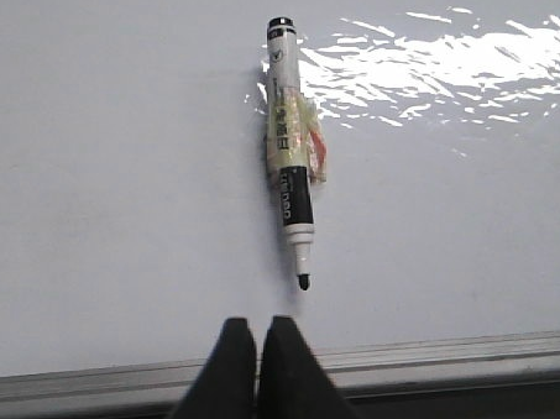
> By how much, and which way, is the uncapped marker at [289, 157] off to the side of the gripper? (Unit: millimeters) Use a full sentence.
To line the gripper up with the uncapped marker at [289, 157], it needs to move 18mm right.
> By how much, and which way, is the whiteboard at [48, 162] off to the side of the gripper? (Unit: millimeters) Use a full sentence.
To line the gripper up with the whiteboard at [48, 162], it needs to move 103mm left.
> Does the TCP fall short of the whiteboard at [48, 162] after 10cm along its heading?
yes
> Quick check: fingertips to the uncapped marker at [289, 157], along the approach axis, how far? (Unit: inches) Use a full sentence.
Depth-wise, along the approach, the uncapped marker at [289, 157] lies in front of the fingers by 7.0in.
